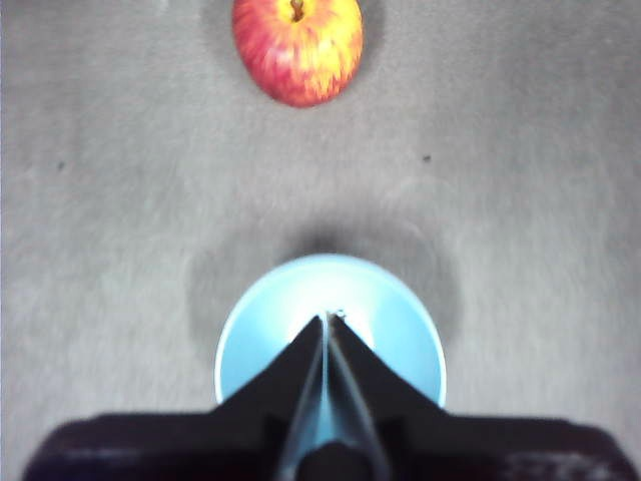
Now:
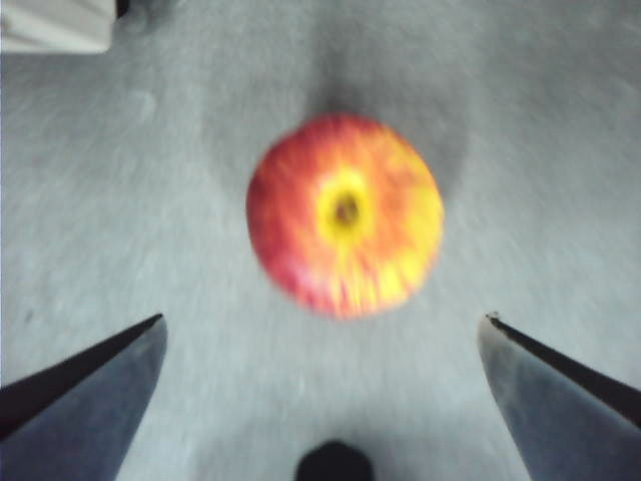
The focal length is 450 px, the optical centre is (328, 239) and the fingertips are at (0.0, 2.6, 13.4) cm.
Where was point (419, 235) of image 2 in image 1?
[343, 12]
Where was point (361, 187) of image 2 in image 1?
out of view
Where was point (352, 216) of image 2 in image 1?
[300, 11]
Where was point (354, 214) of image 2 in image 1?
[301, 7]
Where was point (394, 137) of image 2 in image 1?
out of view
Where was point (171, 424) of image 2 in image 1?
[172, 241]
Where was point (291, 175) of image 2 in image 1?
out of view
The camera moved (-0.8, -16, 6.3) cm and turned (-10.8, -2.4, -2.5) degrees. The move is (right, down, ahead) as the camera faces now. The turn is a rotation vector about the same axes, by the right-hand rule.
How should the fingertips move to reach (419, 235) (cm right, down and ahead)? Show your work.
Same point in image 1: (343, 12)
Lens distortion: small
With the camera's turn undone = (343, 12) rotated by (10.8, 2.4, 2.5) degrees = (378, -107)
Disparity in y = -107 − 235 = -342 px
Pixels from centre = -107 − 239 = -346 px
Depth = (focal length × move down − pixels from centre × move ahead) ÷ disparity = (450 × (-16) − (-346) × 6.3) ÷ (-342) = (-7200 − (-2179.8)) ÷ (-342) = -5020.2 ÷ (-342) = 14.7 cm
Right of the camera = (x − centre x) × depth ÷ focal length = (419 − 328) × 14.7 ÷ 450 = 3.0 cm
Down from the camera = (y − centre y) × depth ÷ focal length = (235 − 239) × 14.7 ÷ 450 = -0.1 cm
From the fingertips = (right, down, depth) − fingertips = (3.0, -0.1, 14.7) − (0.0, 2.6, 13.4) = (3.0, -2.7, 1.3) cm
Between the fingers? no
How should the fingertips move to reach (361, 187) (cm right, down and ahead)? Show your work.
Same point in image 1: out of view, so can't triangulate
Depth by eye ≈ 15.3 cm
Right of the camera = (x − centre x) × depth ÷ focal length = (361 − 328) × 15.3 ÷ 450 = 1.1 cm
Down from the camera = (y − centre y) × depth ÷ focal length = (187 − 239) × 15.3 ÷ 450 = -1.8 cm
From the fingertips = (right, down, depth) − fingertips = (1.1, -1.8, 15.3) − (0.0, 2.6, 13.4) = (1.1, -4.4, 1.9) cm
Between the fingers? no
